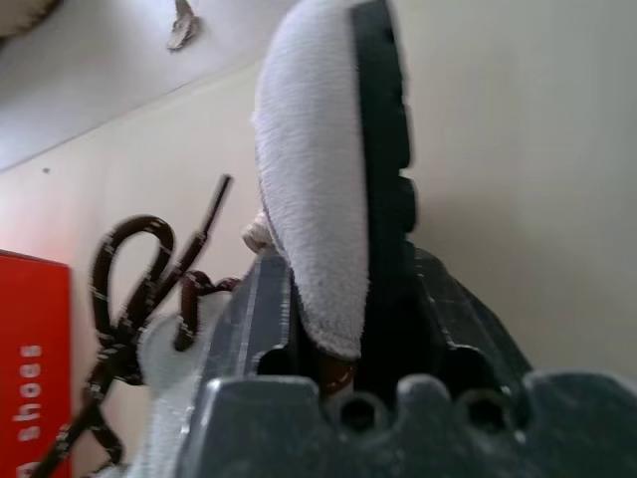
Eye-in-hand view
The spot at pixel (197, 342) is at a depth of 9.7 cm.
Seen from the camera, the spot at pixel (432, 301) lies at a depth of 7.0 cm.
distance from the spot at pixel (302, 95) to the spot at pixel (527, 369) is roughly 5.9 cm
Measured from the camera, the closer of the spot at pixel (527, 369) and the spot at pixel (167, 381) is the spot at pixel (527, 369).
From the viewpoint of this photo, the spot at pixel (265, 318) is 6.5 cm away.
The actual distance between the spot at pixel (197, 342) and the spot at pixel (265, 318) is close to 4.0 cm.
